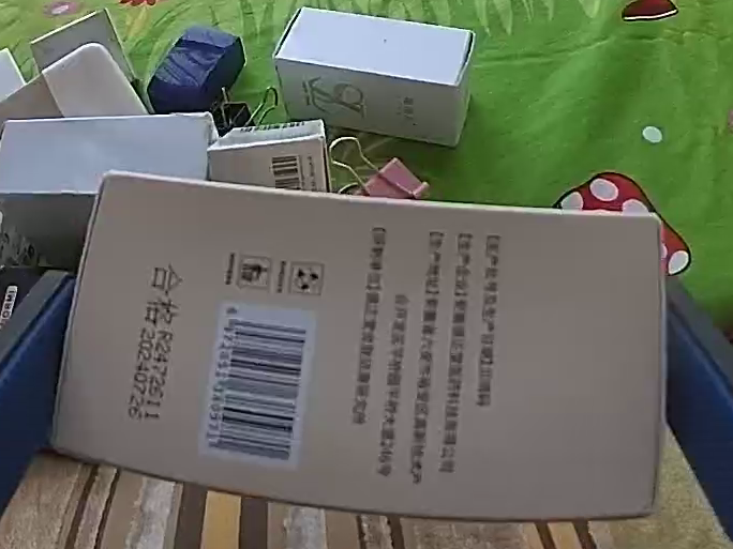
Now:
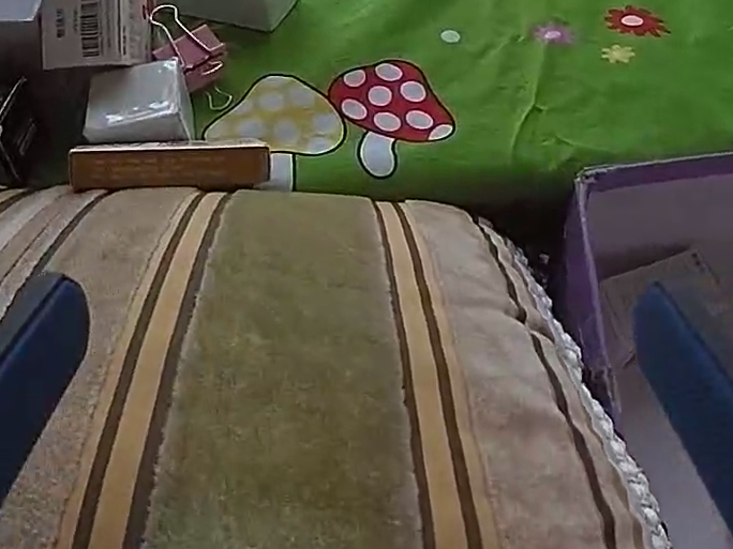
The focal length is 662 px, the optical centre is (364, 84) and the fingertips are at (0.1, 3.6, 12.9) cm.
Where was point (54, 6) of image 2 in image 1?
[240, 182]
